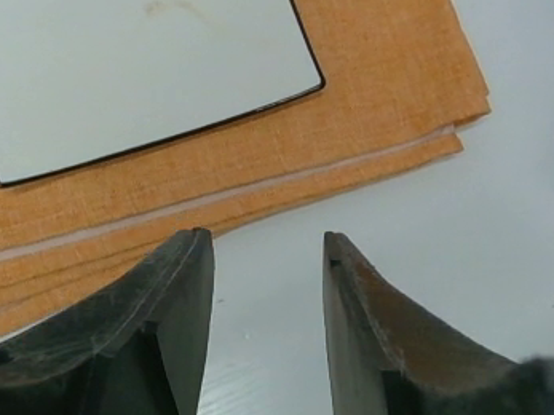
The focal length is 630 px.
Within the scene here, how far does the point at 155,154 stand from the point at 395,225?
174 millimetres

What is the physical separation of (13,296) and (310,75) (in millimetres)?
231

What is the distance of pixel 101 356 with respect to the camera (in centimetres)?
7.4

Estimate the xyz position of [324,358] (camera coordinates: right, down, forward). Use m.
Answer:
(0.032, 0.101, 0.426)

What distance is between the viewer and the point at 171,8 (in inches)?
16.06

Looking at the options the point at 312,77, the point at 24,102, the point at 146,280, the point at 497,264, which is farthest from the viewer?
the point at 497,264

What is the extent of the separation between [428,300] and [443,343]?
37.8 centimetres

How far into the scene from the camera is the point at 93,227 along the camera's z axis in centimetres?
39.0

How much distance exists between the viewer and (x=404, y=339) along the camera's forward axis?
0.083 meters

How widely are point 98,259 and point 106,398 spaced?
1.096ft

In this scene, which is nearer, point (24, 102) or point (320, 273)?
point (24, 102)

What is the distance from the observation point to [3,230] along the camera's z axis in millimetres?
376

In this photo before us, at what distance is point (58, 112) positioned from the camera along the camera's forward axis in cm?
38.2

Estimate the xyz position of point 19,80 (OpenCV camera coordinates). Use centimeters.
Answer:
(-15.7, -7.7, 37.8)

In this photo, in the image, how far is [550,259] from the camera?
471 mm

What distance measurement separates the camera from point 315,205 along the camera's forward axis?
433 mm

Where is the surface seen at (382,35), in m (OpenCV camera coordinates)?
(0.076, -0.124, 0.445)

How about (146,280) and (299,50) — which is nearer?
(146,280)

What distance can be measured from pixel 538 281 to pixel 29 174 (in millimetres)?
364

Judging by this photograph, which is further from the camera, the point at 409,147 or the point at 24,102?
the point at 409,147

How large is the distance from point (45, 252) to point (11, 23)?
14.4 centimetres

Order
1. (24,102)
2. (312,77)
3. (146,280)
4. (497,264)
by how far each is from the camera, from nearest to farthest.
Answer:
(146,280)
(24,102)
(312,77)
(497,264)

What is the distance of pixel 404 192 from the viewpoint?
449 millimetres
